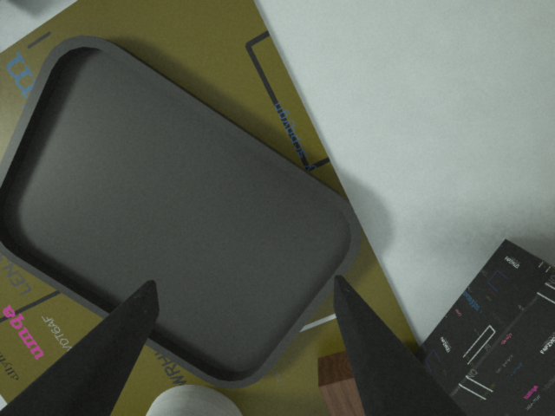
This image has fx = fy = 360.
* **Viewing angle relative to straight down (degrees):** 15
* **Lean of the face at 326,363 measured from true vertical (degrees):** 0
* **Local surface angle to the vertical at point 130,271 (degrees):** 90
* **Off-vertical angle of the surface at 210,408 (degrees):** 0
